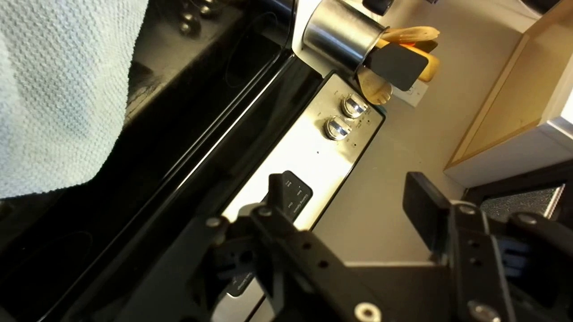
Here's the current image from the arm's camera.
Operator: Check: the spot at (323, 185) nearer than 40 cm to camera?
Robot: Nope
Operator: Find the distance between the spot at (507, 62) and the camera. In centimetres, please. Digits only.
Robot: 81.7
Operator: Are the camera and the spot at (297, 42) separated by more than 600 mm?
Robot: Yep
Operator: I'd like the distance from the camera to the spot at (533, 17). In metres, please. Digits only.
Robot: 0.840
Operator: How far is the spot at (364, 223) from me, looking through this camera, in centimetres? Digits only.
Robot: 73.8
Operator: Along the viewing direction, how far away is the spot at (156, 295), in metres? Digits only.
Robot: 0.082
